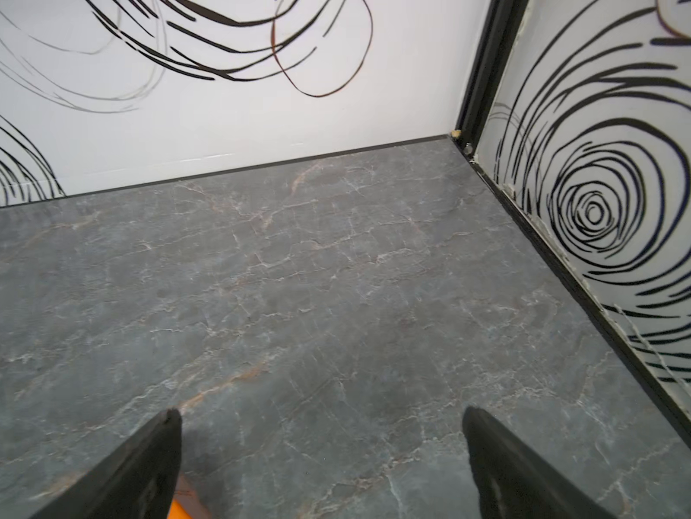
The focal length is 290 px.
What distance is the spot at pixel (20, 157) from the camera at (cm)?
The camera is 36.5 centimeters from the spot at pixel (20, 157).

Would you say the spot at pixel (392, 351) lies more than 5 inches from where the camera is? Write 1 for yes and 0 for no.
1

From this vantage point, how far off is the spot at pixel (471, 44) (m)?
I'd estimate 0.391 meters.

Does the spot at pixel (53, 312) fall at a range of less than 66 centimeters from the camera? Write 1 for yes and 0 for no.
1

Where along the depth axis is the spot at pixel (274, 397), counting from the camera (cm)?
I'd estimate 22.2 centimeters.

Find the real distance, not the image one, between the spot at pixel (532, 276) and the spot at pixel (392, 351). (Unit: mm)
I'd say 153 millimeters.

